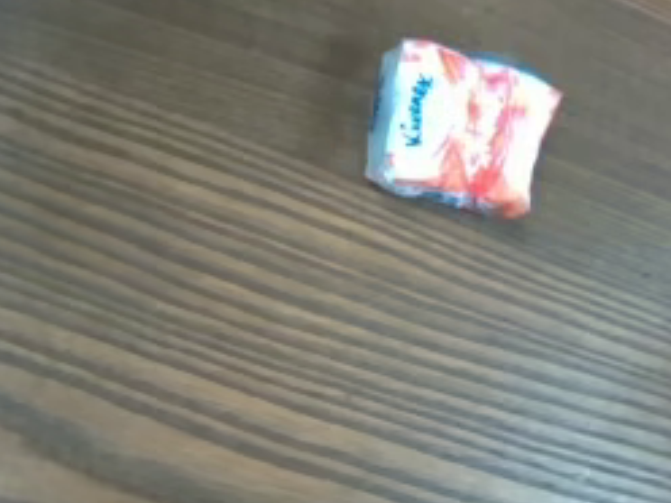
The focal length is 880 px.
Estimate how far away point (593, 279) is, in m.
0.387
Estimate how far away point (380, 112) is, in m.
0.342
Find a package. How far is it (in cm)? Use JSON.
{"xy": [466, 109], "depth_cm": 33.4}
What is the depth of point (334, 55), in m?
0.350
